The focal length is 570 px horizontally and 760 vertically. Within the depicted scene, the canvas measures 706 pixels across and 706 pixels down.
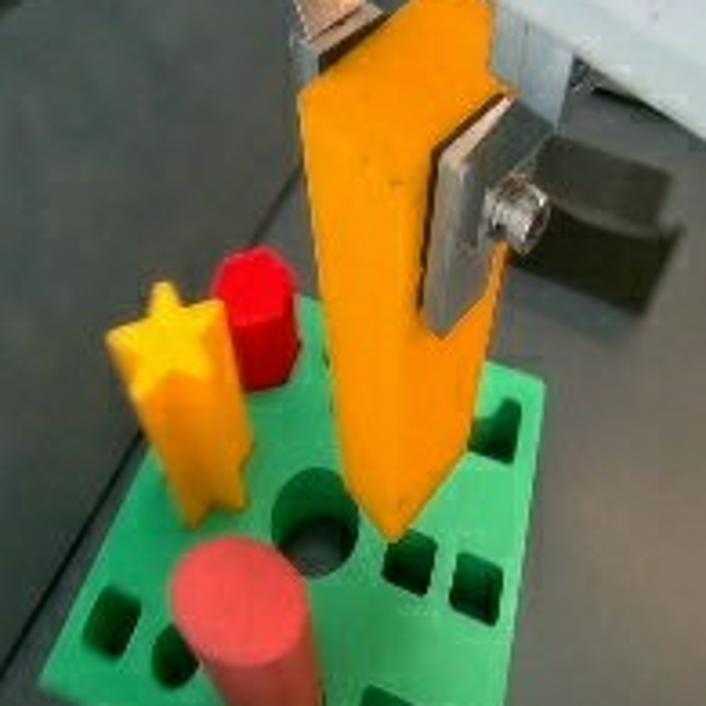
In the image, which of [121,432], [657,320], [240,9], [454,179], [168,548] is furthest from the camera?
[240,9]

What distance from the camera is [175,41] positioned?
468 millimetres

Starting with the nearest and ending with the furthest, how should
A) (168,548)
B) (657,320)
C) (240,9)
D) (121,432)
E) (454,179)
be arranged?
1. (454,179)
2. (168,548)
3. (121,432)
4. (657,320)
5. (240,9)

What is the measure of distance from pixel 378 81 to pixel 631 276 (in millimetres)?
392

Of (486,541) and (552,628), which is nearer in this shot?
(486,541)

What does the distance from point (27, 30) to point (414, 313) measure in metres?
0.377

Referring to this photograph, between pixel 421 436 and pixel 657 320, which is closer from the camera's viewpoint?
pixel 421 436

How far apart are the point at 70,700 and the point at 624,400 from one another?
0.394 meters

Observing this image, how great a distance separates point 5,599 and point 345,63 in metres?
0.340

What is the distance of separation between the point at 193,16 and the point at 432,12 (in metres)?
0.411

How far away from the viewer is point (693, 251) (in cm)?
50.2

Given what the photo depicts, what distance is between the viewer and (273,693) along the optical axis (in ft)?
0.722

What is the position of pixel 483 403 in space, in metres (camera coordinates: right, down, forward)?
(0.085, 0.025, 0.369)

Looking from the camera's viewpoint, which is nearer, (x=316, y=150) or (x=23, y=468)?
(x=316, y=150)

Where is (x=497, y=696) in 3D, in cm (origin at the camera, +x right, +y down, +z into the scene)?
(7.4, 13.2, 28.7)

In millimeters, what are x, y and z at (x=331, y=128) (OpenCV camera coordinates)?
(-5, -36, 122)

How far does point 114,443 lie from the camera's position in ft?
1.311

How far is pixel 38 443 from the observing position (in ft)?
1.197

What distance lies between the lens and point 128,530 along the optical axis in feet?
1.087

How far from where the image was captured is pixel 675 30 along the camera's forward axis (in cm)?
6.5

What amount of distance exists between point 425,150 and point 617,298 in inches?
16.05

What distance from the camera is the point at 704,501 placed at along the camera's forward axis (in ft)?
1.277

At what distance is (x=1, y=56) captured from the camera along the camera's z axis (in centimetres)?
37.6
